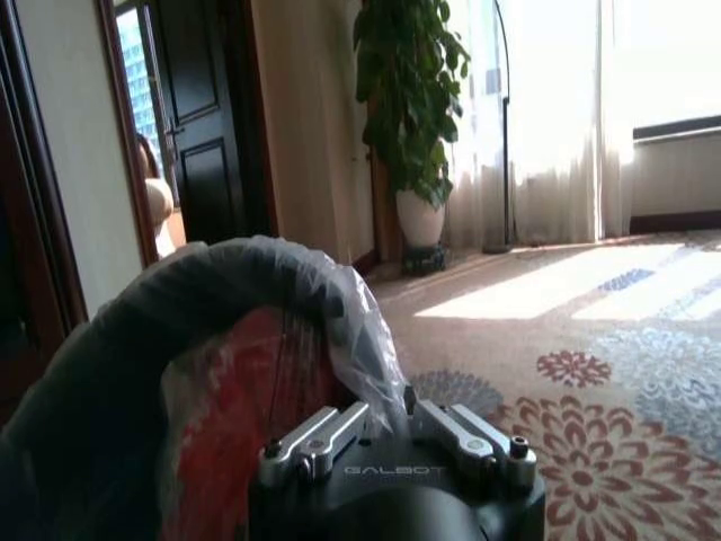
- farther from viewpoint the spot at pixel 194,170 vs the trash bin at 214,372: The spot at pixel 194,170.
- the spot at pixel 221,398 z-depth: 0.19 m.
- the spot at pixel 468,135 to the spot at pixel 241,56 depth separation: 0.54 m.
